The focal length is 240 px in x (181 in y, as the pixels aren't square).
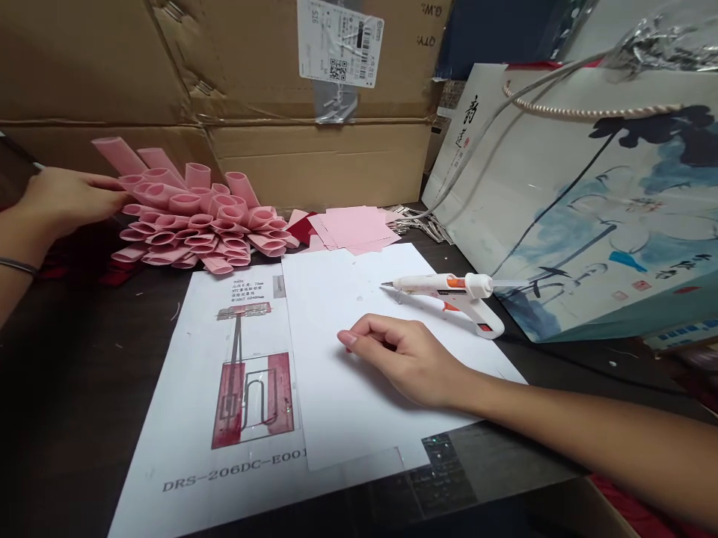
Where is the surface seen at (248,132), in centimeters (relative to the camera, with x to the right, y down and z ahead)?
(-14.2, -23.3, 30.6)

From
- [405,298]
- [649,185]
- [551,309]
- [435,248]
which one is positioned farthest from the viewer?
[435,248]

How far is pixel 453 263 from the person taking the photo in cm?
36.7

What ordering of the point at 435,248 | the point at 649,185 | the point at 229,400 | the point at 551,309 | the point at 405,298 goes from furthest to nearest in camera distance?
the point at 435,248 → the point at 405,298 → the point at 551,309 → the point at 229,400 → the point at 649,185

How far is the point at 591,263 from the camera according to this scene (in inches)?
7.97

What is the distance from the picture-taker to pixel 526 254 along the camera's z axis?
26.6cm

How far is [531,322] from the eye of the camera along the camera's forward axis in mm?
265

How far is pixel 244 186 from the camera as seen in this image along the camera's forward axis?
31.9 cm

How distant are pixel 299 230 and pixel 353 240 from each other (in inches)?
3.59

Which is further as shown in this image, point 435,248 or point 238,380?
point 435,248

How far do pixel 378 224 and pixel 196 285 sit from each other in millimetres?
290

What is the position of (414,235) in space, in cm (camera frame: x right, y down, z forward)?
(9.5, -7.7, 41.3)

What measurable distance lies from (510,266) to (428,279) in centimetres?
11.8

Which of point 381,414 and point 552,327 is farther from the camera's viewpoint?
point 552,327

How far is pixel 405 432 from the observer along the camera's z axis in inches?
7.68

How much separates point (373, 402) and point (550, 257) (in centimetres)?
24.6

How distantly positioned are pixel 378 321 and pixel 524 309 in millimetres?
184

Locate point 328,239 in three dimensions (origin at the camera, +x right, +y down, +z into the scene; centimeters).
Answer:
(-4.9, -6.3, 37.6)

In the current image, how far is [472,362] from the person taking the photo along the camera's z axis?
24.6cm

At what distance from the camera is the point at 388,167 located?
43.2 centimetres

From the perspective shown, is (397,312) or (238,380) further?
(397,312)

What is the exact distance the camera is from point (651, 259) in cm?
16.8

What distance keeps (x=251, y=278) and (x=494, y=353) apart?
1.028 ft
